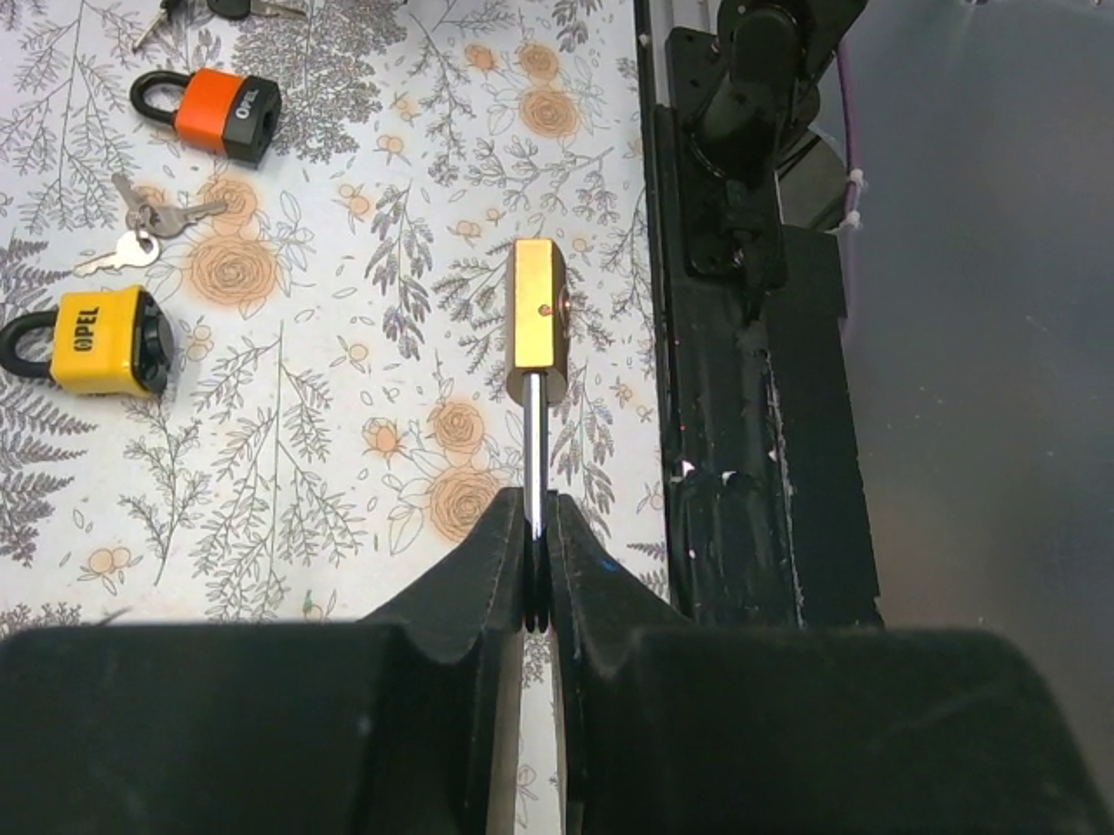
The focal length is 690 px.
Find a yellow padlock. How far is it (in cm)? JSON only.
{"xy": [103, 340], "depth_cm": 29.6}
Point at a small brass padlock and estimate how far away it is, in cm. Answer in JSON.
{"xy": [536, 308], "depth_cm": 12.7}
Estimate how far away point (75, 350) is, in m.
0.293
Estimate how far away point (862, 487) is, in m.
0.409
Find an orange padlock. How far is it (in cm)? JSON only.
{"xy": [218, 113], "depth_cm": 35.1}
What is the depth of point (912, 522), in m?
0.415
